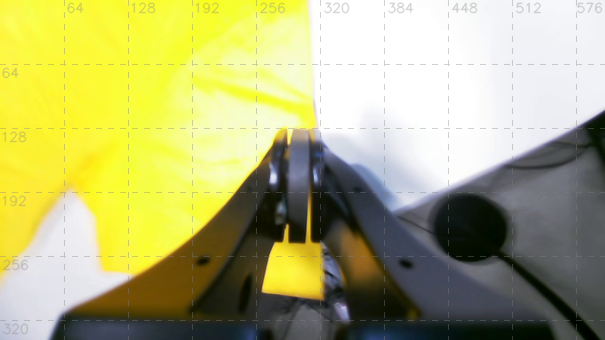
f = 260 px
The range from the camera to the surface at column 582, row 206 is 71.4 centimeters.
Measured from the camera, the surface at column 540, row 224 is 74.1 centimeters away.
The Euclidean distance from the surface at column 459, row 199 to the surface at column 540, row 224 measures 23.1 centimeters.
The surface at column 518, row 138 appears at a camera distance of 15.8 centimeters.
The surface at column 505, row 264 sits 77.3 centimeters from the camera.
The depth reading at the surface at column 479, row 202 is 76.7 centimeters.
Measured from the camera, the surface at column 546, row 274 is 74.8 centimeters away.
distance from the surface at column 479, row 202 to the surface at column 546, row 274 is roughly 28.1 centimeters
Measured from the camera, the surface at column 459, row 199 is 77.9 centimeters away.
